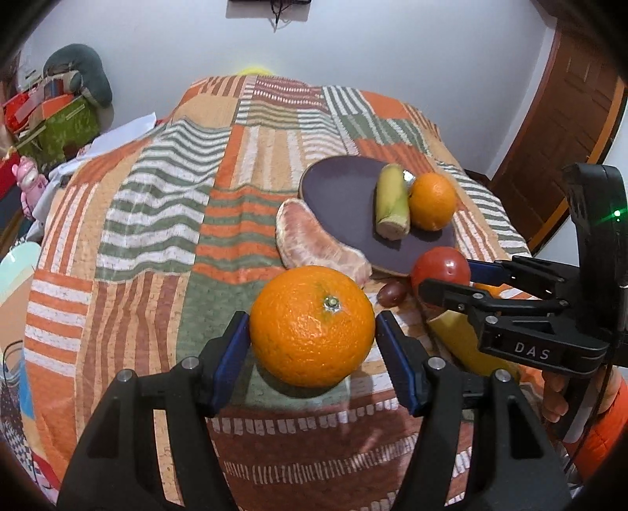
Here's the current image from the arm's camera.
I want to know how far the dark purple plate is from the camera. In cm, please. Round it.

That's 28 cm.

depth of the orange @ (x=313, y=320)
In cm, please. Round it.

Somewhere near 10 cm.

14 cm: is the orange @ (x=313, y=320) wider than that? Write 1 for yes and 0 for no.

0

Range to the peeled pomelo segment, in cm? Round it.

Roughly 19 cm from the viewpoint.

